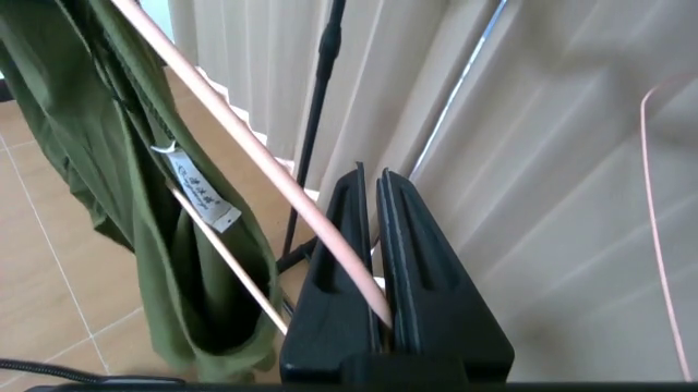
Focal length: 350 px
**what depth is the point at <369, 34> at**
27.8 in, roughly.

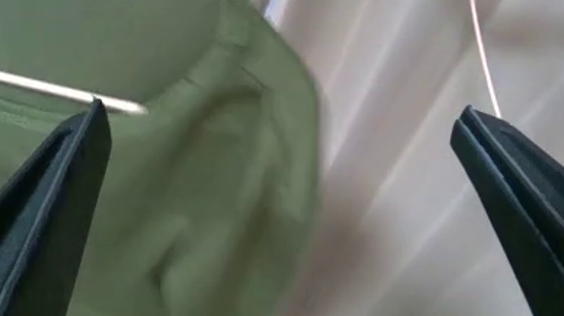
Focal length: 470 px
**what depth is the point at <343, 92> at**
27.8 in, roughly.

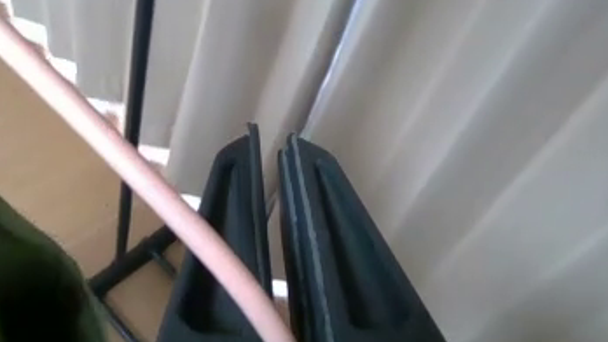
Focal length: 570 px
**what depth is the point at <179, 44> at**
36.8 in, roughly.

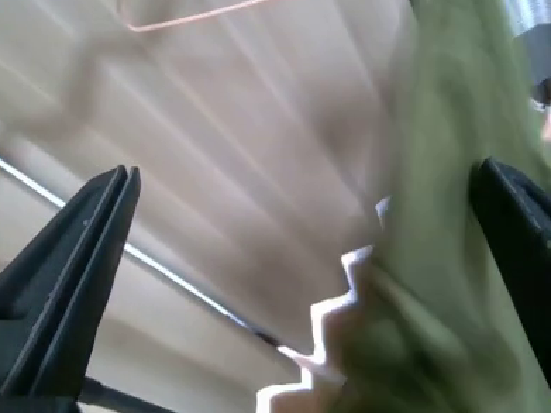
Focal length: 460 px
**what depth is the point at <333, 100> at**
38.9 in, roughly.

